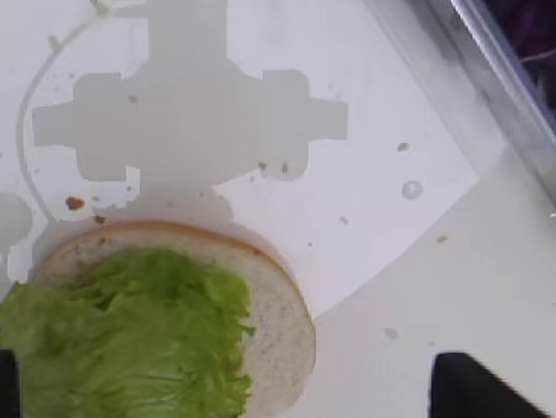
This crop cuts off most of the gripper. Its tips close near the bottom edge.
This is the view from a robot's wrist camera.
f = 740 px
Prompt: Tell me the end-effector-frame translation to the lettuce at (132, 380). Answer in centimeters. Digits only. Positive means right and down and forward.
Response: -2.3, 3.8, 6.3

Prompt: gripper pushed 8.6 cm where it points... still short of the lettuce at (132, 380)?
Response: nope

